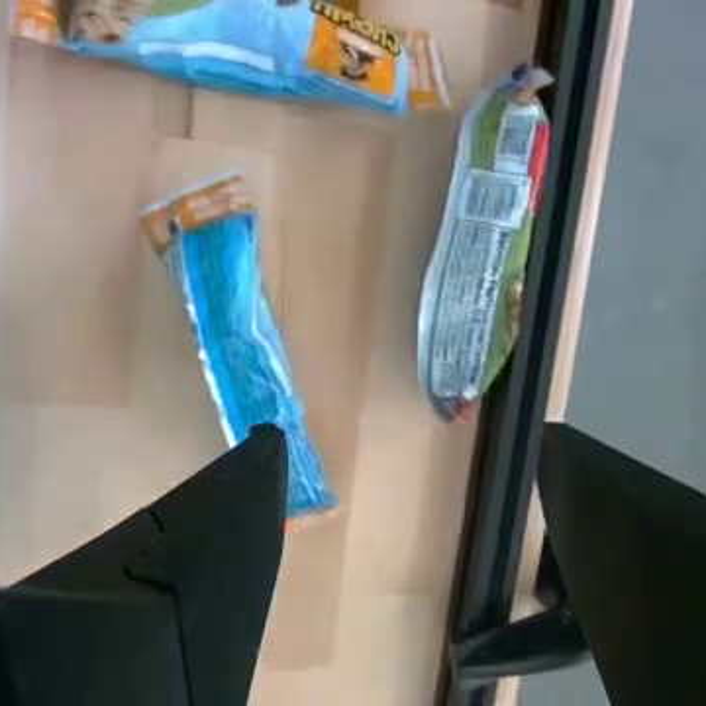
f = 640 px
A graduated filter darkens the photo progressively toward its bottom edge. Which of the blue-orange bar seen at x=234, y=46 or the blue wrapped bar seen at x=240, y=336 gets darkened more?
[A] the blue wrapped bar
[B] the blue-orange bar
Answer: [A]
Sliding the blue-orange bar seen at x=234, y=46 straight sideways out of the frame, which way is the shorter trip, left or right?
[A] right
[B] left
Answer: [B]
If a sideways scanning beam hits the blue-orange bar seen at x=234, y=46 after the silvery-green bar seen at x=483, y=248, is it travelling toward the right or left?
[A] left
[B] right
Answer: [A]
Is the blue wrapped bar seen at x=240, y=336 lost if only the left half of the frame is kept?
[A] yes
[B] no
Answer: [B]
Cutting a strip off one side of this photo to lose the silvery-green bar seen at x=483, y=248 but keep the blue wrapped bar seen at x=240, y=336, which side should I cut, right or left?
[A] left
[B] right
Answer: [B]
